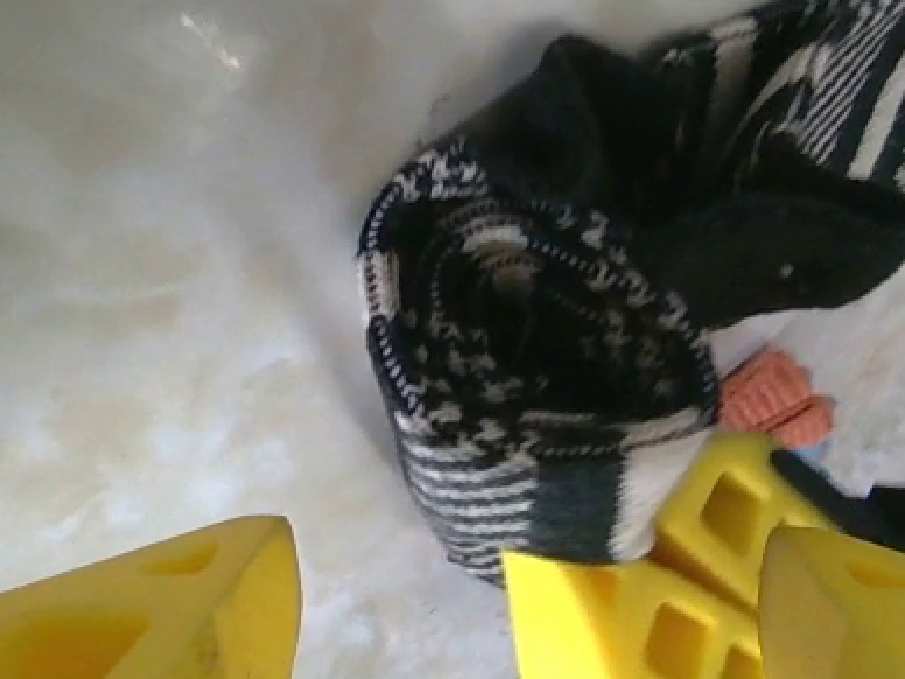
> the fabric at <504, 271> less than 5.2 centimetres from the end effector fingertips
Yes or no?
Yes
